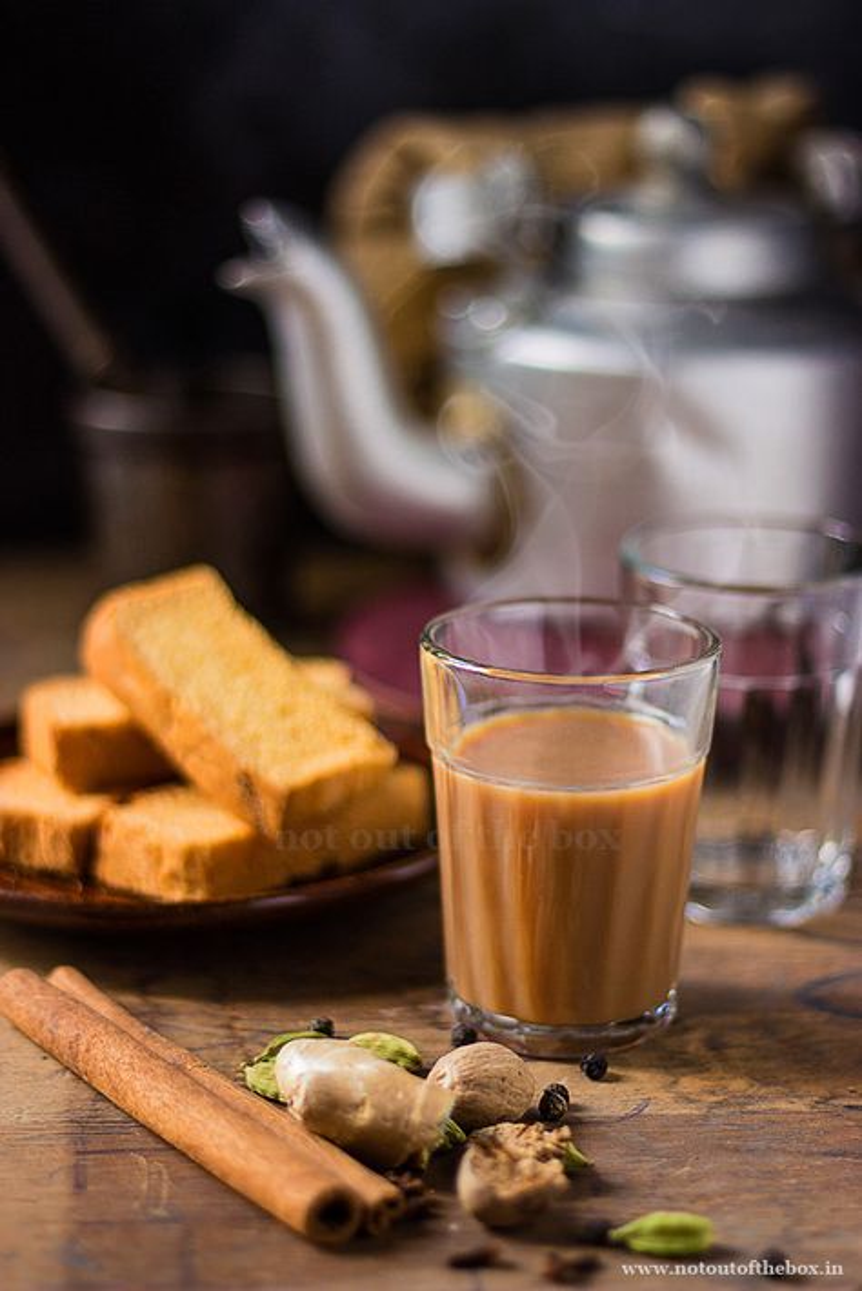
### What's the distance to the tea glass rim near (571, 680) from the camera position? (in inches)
23.3 inches from the camera.

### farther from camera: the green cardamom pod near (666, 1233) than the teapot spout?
Nope.

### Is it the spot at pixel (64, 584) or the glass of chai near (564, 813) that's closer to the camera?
The glass of chai near (564, 813) is closer to the camera.

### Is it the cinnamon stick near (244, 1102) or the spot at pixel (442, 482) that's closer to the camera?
Should be the cinnamon stick near (244, 1102).

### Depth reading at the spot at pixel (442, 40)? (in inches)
Depth: 39.1 inches.

